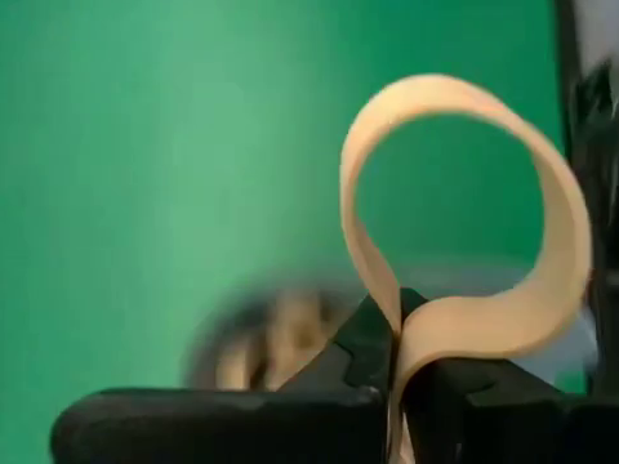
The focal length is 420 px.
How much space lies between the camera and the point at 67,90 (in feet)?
1.044

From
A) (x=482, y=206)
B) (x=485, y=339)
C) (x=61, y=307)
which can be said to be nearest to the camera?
(x=485, y=339)

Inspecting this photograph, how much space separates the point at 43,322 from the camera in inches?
11.25

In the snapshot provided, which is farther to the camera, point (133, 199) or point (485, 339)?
point (133, 199)

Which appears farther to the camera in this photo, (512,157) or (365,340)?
(512,157)

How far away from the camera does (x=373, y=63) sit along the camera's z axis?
33.4 centimetres

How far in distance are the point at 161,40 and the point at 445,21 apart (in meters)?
0.230

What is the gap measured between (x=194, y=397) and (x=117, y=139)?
316 millimetres

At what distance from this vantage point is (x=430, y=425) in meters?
0.066

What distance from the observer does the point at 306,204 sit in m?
0.309

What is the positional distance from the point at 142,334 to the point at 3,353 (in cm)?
8.6

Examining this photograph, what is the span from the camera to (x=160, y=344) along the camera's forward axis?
28.6cm

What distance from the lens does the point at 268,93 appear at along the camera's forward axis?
0.325 metres

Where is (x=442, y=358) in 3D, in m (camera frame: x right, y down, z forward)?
(0.021, 0.020, 0.065)

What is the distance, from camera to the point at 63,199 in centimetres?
30.3

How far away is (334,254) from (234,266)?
0.072m

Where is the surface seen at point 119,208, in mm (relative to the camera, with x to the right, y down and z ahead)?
(-133, -17, 303)

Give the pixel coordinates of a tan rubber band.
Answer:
[467, 259]
